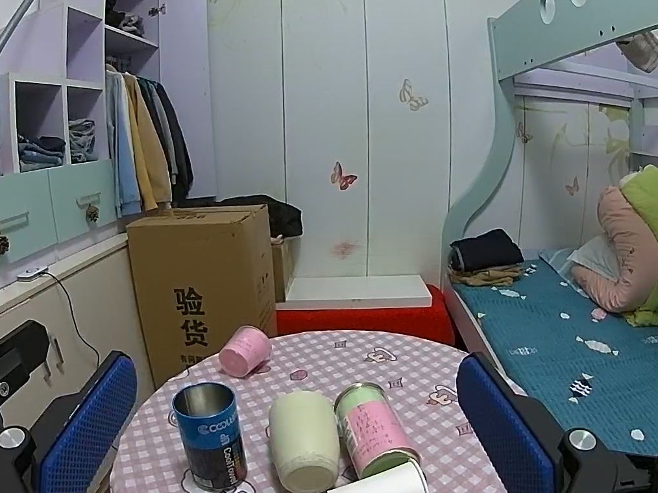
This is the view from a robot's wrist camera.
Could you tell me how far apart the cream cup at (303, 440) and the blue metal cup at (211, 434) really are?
About 9.3 centimeters, straight-line.
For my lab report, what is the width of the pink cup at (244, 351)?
6.5 centimeters
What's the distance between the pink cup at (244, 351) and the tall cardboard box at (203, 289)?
approx 73.6 centimeters
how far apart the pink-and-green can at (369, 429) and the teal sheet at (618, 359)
Estimated: 107.9 centimeters.
